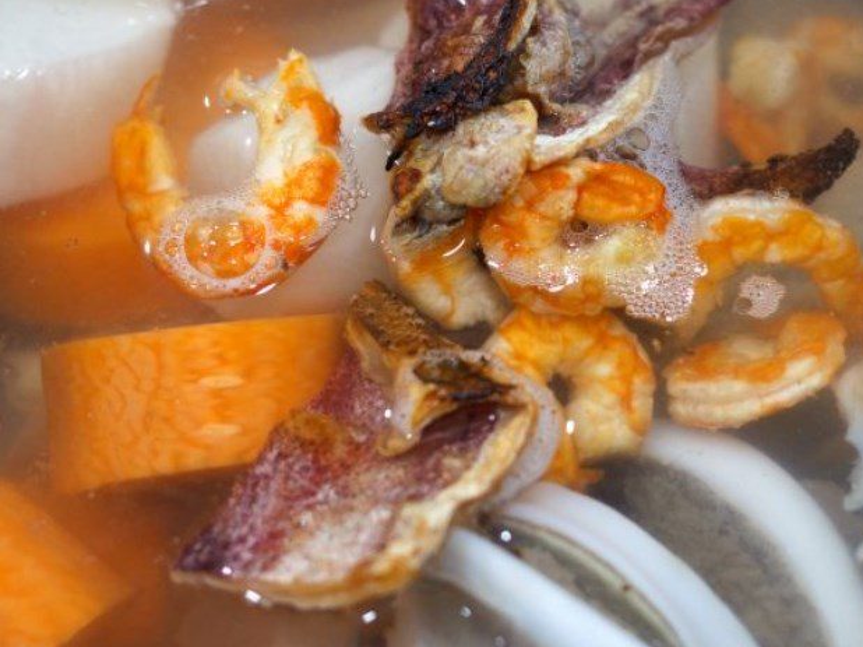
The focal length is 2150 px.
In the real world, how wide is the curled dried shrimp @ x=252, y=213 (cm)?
2.4 cm

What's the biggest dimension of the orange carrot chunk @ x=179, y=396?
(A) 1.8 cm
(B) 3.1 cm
(B)

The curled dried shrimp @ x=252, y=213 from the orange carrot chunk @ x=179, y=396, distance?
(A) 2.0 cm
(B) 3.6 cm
(A)

